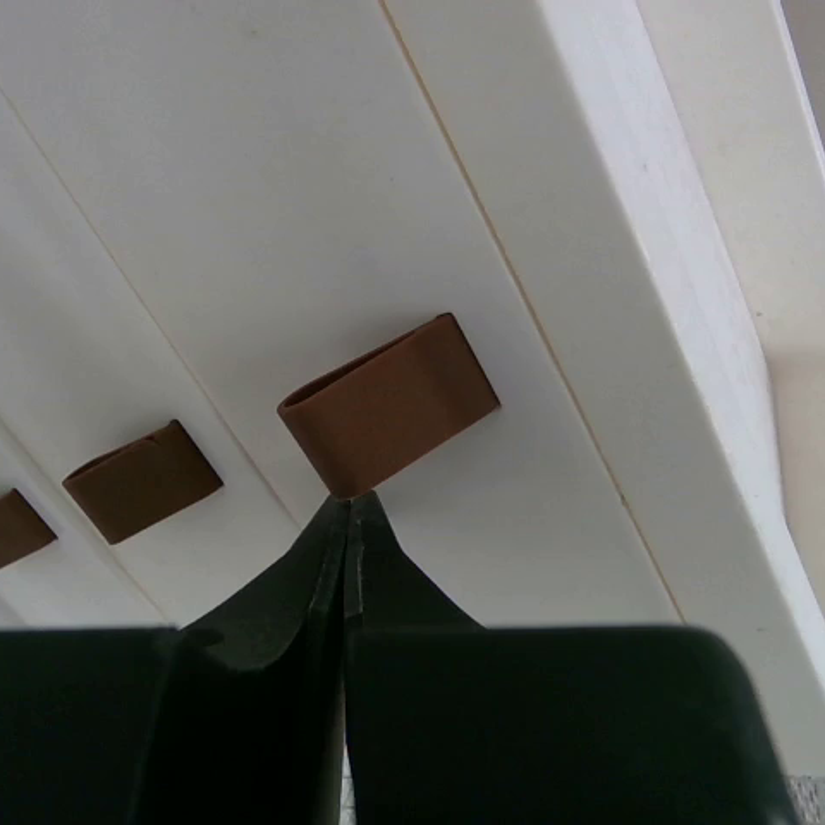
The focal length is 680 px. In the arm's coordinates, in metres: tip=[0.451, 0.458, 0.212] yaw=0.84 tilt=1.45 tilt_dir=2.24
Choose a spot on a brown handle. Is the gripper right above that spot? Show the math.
Brown handle: pixel (396, 403)
Where the gripper would land: (354, 505)
Offset right in the image: about -0.024 m (measured in the arm's xy plane; from this camera angle, the point appears right of the landing spot)
Offset up in the image: about 0.004 m
Image right, in the arm's axes = (cos(yaw), sin(yaw)) = (cos(0.84), sin(0.84)) = (0.667, 0.745)
Image up, in the arm's axes = (-sin(yaw), cos(yaw)) = (-0.745, 0.667)
Move = offset right * image right + offset up * image up = -0.024 * (0.667, 0.745) + 0.004 * (-0.745, 0.667) = (-0.019, -0.015) m
Target = tip + move = (0.451, 0.458) + (-0.019, -0.015) = (0.432, 0.443) m
Distance to move = sqrt((-0.019)^2 + (-0.015)^2) = 0.024 m
Lined up (within 0.02 m)? 0.024 >= 0.02, so no
